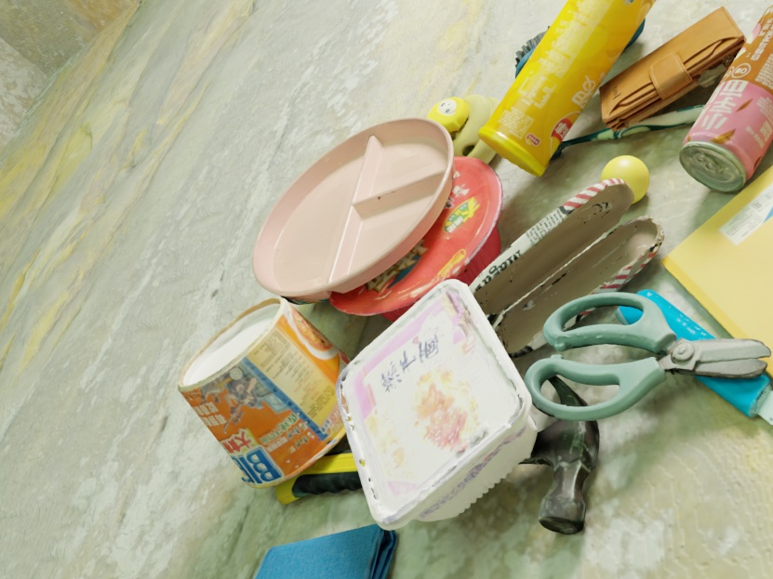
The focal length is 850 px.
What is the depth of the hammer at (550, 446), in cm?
68.1
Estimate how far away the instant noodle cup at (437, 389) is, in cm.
62.4
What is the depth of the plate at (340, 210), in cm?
81.6
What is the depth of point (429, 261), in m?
0.77
